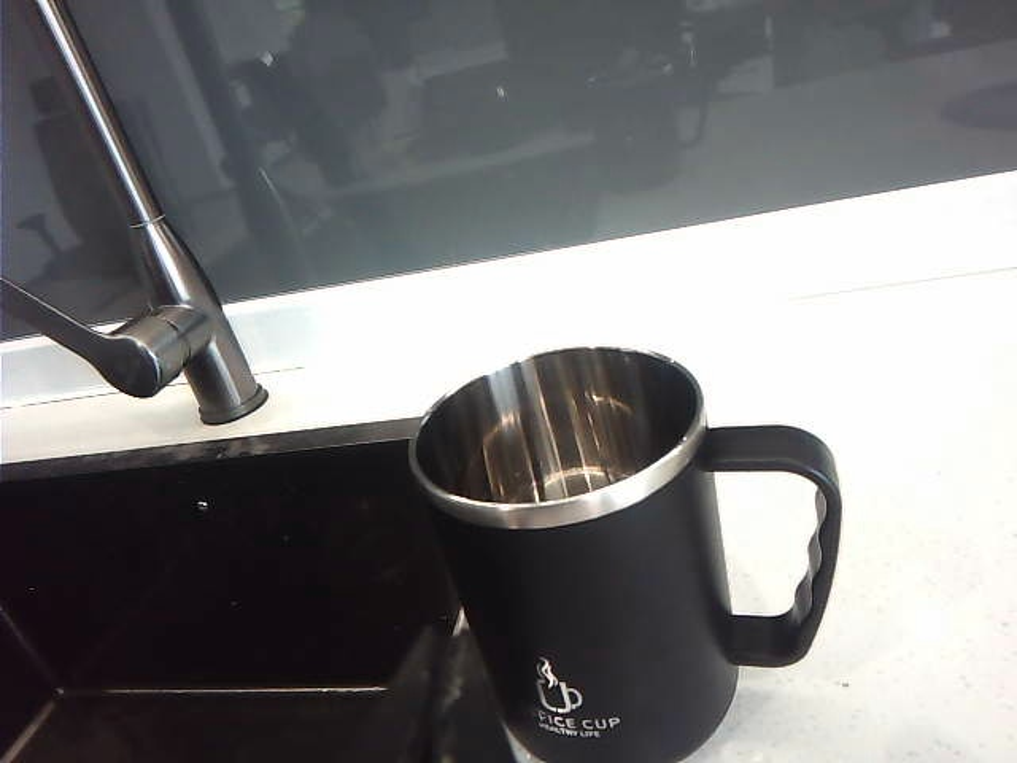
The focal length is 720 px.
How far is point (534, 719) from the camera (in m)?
0.209
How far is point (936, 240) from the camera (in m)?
0.446
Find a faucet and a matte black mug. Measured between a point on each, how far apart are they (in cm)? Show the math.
Faucet: at (185, 334), depth ≈ 47.0 cm
Matte black mug: at (566, 468), depth ≈ 24.9 cm
Difference in the image plane ≈ 24.0 cm
Depth difference = 47.0 - 24.9 = 22.1 cm
Distance = √(difference in the image plane² + depth difference²) = √(24.0² + 22.1²) = 32.6 cm
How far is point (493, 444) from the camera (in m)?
0.237
